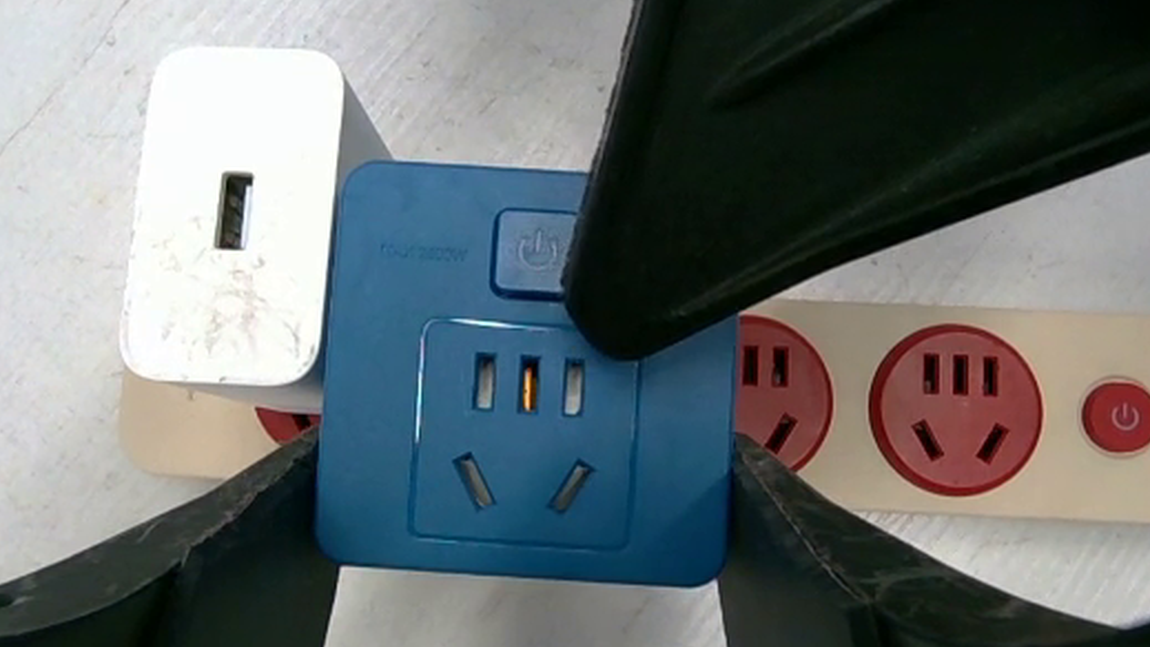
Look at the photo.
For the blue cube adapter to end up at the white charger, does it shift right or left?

Left

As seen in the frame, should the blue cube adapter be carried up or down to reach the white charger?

Up

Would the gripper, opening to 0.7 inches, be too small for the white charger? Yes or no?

Yes

